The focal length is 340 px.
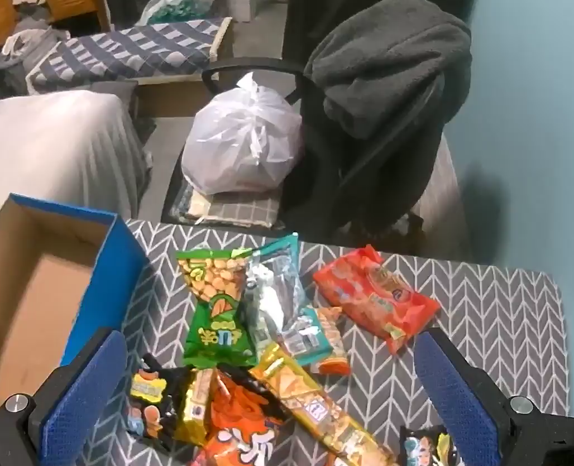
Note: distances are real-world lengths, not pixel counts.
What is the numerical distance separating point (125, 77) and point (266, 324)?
158.3 centimetres

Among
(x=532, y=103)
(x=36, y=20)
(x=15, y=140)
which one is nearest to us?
(x=532, y=103)

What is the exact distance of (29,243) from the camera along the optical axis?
1.476ft

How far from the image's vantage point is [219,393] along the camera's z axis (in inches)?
12.48

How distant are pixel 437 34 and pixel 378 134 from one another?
18.5cm

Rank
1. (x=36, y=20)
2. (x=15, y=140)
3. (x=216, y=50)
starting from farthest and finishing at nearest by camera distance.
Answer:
(x=36, y=20), (x=216, y=50), (x=15, y=140)

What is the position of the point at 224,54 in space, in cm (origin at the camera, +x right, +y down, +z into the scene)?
(-31.1, -91.7, 159.0)

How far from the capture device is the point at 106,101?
1.178m

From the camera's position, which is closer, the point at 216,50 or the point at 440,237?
the point at 440,237

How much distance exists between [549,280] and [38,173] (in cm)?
142.4

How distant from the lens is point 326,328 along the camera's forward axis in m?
0.369

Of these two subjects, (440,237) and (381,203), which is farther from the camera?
(440,237)

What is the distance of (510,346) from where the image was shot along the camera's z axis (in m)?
0.393

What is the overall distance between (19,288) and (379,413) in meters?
0.566

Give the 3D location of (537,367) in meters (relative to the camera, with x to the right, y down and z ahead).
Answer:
(0.366, 0.193, 0.375)

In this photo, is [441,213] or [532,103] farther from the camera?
[441,213]

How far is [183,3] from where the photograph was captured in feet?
5.287

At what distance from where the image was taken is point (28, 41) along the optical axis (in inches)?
54.48

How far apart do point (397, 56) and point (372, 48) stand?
0.052 meters

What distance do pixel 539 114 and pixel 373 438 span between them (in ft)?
2.316

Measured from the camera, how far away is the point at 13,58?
134.5 centimetres

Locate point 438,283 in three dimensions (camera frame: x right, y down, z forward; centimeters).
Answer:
(20.8, 6.9, 43.9)

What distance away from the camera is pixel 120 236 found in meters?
0.379
